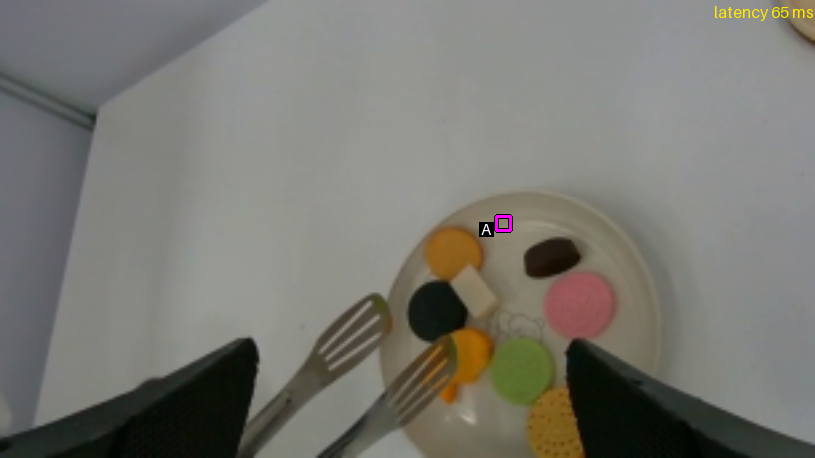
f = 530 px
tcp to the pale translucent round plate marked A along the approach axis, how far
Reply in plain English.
Around 197 millimetres to go.
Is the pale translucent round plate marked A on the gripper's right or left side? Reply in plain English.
Right!
